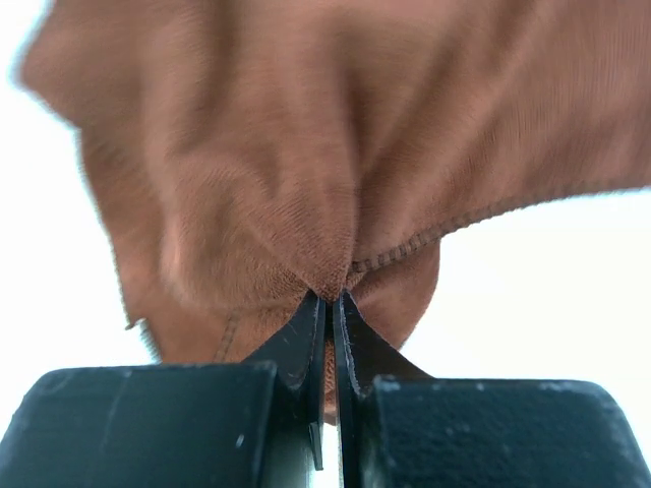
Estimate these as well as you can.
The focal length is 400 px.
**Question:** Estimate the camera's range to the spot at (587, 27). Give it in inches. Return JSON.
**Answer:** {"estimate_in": 5.0}

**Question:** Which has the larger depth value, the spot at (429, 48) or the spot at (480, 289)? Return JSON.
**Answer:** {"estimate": "spot at (480, 289)"}

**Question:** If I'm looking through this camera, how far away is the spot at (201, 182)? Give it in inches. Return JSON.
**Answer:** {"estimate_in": 5.5}

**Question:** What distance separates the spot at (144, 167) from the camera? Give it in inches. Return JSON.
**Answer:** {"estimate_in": 6.1}

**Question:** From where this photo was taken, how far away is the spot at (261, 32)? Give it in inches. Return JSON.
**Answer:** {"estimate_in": 5.1}

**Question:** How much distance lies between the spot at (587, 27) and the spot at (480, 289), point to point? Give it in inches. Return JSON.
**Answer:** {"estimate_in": 4.0}

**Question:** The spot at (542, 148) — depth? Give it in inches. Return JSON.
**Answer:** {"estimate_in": 5.5}

